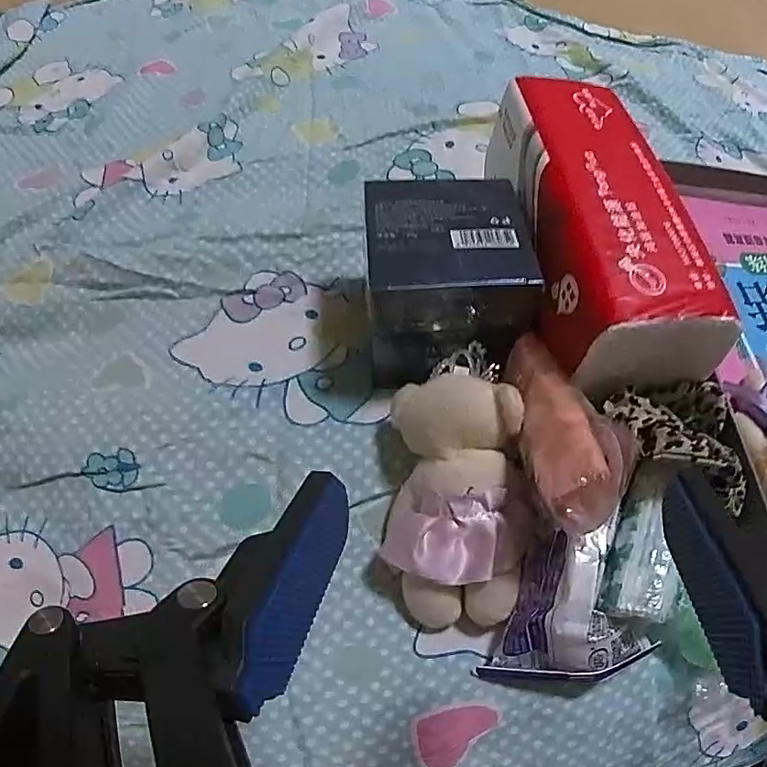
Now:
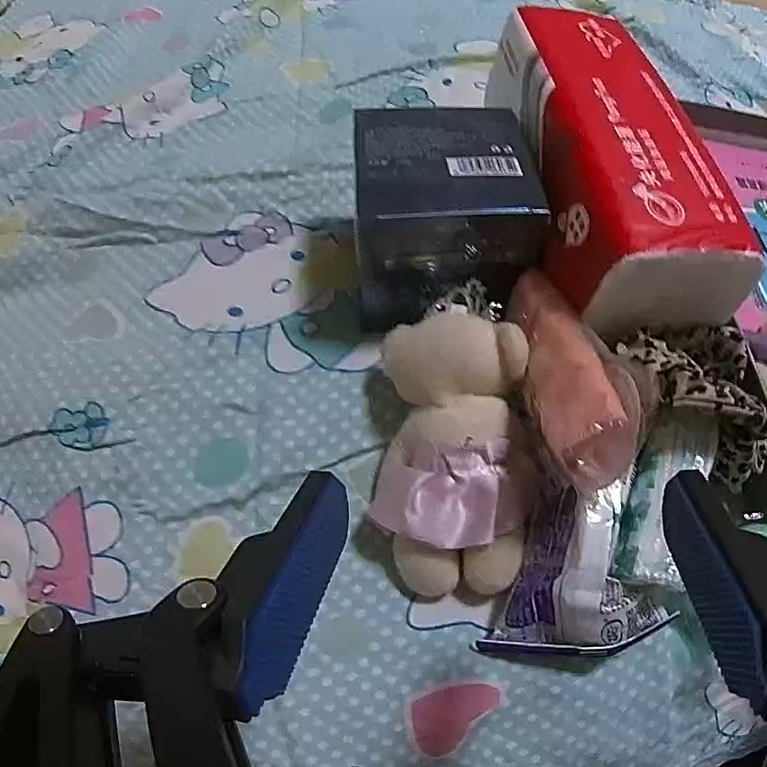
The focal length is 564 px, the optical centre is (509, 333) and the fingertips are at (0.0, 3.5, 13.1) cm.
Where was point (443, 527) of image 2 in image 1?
[447, 566]
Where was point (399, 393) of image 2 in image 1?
[407, 445]
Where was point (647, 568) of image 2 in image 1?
[629, 603]
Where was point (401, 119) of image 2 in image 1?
[408, 192]
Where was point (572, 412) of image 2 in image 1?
[562, 465]
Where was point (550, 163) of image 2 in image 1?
[544, 234]
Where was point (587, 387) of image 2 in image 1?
[575, 443]
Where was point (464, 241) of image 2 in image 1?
[465, 306]
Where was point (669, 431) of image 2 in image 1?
[650, 480]
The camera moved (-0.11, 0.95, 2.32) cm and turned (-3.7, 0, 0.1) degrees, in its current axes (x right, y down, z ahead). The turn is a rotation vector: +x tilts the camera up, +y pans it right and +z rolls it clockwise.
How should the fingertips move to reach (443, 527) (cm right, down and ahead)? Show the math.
In image 1: (447, 566)
Lens distortion: too large to triangulate
Depth by eye: about 18.0 cm
Right of the camera: about -2.2 cm
Down from the camera: about 6.5 cm
Offset = (right, down, depth) - fingertips = (-2.2, 6.5, 18.0) - (0.0, 3.5, 13.1) = (-2.2, 3.0, 4.9) cm
Between the fingers? no
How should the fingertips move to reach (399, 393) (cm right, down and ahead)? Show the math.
In image 1: (407, 445)
Lens distortion: too large to triangulate
Depth by eye: about 20.6 cm
Right of the camera = (x - centre x) * depth / focal length = (399 - 509) * 20.6 / 564 = -4.0 cm
Down from the camera = (y - centre y) * depth / focal length = (393 - 333) * 20.6 / 564 = 2.2 cm
Offset = (right, down, depth) - fingertips = (-4.0, 2.2, 20.6) - (0.0, 3.5, 13.1) = (-4.0, -1.3, 7.5) cm
Between the fingers? no
